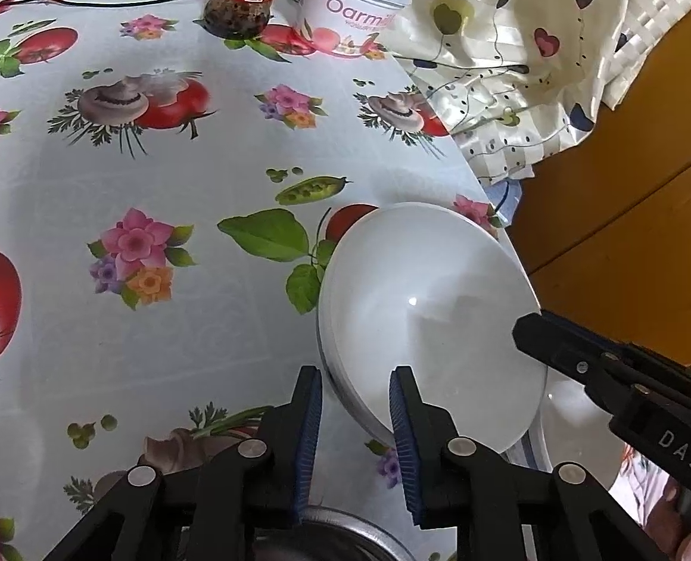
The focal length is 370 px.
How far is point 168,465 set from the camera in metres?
0.13

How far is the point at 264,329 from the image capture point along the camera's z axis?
18.1 centimetres

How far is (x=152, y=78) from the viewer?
8.71 inches

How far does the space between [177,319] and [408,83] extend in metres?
0.33

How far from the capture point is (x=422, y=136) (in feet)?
1.04

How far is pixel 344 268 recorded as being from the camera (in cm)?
13.8

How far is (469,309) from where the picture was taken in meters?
0.17

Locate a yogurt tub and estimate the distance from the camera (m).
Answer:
(348, 13), 0.280 m

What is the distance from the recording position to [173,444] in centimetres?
13.9

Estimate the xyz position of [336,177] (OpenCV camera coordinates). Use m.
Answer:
(-0.006, -0.071, 0.247)

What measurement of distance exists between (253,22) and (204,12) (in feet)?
0.17

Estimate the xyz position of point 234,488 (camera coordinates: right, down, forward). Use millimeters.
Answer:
(-23, 43, 64)

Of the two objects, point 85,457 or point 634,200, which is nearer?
point 85,457

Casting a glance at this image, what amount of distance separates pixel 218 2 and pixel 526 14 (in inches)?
18.29

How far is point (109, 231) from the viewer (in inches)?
6.52

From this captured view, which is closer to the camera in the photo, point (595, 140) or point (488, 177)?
point (488, 177)

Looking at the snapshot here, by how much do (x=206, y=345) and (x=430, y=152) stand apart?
251 millimetres

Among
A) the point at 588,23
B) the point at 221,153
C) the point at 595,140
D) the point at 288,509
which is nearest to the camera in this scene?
the point at 288,509
